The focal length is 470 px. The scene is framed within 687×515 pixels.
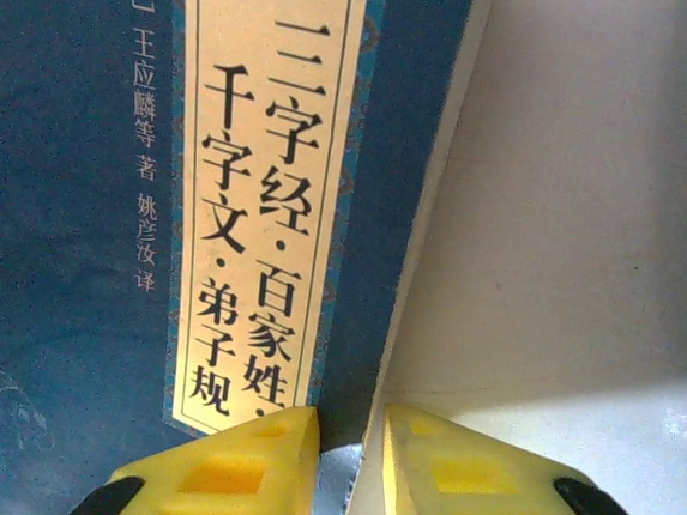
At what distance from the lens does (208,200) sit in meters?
0.080

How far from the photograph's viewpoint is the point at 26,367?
12.1 centimetres

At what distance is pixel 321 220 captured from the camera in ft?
0.245

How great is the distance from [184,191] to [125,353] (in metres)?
0.045

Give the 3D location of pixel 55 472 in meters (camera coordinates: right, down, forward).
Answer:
(-0.082, 0.062, 0.133)

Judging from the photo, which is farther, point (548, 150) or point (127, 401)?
point (127, 401)

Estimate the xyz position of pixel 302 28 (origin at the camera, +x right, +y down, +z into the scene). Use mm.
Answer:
(-6, -32, 65)

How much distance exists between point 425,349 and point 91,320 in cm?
7.3

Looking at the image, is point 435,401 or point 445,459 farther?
point 435,401

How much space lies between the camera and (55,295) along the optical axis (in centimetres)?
10.6

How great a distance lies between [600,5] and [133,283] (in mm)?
92

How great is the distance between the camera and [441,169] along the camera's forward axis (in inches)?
2.98

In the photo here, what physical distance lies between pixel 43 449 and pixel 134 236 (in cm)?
8.5

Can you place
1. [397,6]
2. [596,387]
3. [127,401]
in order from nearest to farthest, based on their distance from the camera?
[397,6], [596,387], [127,401]

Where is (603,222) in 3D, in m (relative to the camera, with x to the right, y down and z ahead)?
(0.040, -0.005, 0.072)

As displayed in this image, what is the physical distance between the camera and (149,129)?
0.079 metres

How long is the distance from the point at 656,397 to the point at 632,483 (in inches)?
0.74

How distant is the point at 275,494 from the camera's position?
0.197 feet

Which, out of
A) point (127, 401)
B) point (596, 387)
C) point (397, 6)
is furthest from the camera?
point (127, 401)

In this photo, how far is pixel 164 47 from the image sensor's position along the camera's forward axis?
0.238 ft

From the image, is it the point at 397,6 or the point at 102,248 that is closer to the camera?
the point at 397,6

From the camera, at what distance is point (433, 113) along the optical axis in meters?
0.064

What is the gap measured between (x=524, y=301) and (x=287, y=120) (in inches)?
1.95
